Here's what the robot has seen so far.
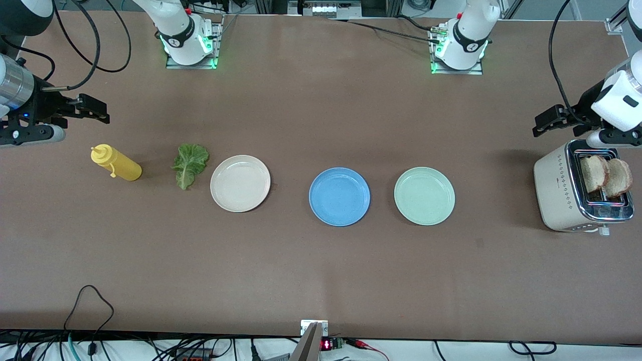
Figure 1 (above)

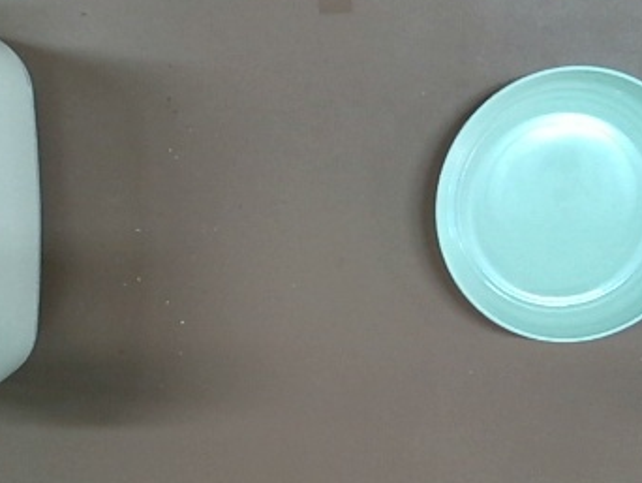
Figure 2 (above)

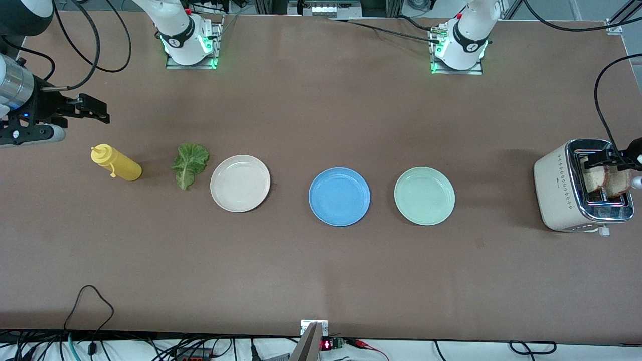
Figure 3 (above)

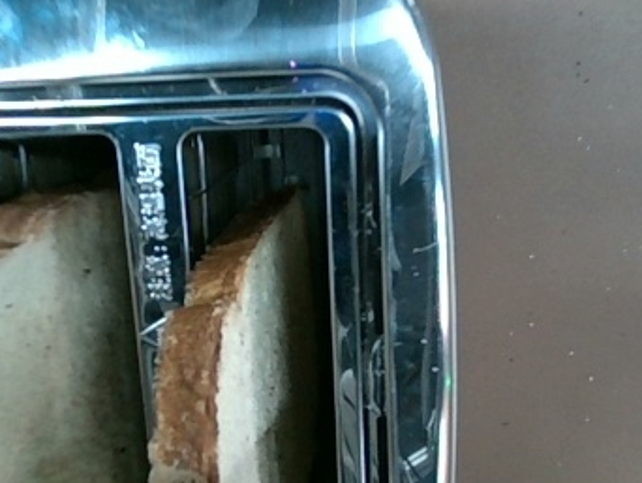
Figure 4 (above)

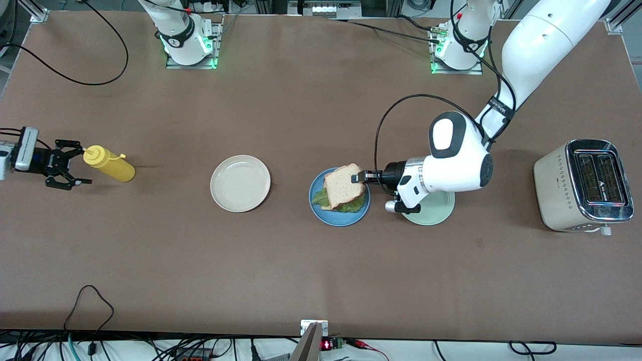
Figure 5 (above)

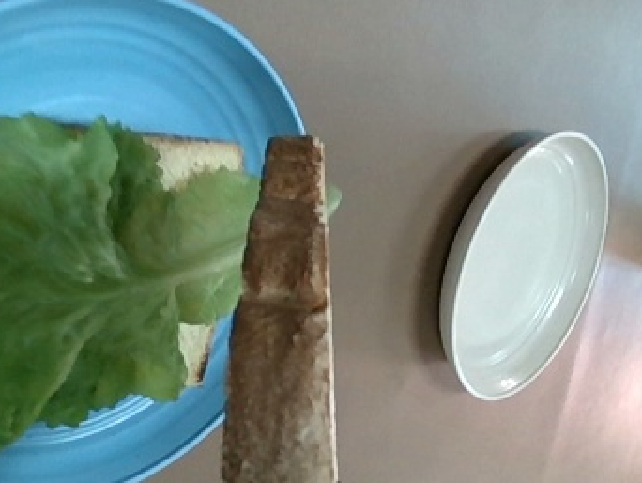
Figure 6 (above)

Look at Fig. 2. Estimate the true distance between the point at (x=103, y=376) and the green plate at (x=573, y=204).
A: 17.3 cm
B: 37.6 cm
B
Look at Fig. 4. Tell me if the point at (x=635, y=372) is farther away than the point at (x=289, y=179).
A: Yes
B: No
A
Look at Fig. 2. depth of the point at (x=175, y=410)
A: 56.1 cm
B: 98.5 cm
A
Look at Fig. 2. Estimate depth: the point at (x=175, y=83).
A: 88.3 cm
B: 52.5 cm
B
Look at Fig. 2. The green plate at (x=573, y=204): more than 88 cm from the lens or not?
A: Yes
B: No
B
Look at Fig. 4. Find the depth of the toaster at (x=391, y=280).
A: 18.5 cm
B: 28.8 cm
A
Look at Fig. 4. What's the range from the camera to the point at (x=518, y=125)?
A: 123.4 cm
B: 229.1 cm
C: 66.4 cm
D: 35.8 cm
D
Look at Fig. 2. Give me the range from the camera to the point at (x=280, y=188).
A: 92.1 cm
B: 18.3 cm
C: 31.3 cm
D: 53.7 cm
D
